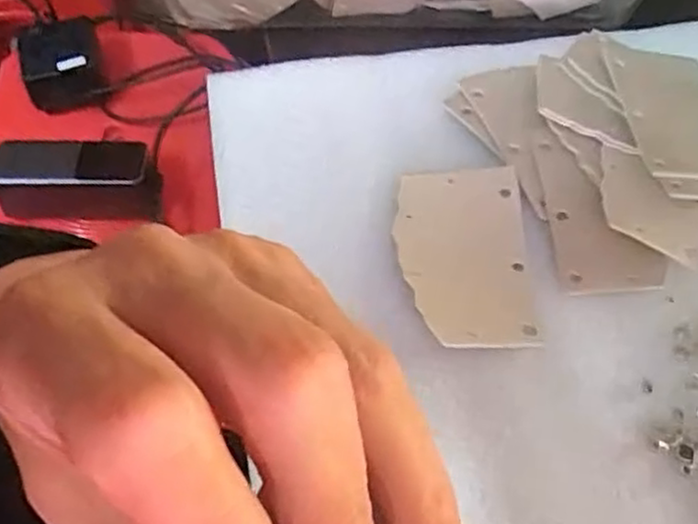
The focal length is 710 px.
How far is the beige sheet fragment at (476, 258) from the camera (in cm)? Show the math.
Edges: (467, 169), (467, 348)
Physical size: about 7.5 cm
Size in pixels = 348 - 169 = 179 px
Depth = focal length * physical size / size in pixels = 710 * 7.5 / 179 = 29.7 cm
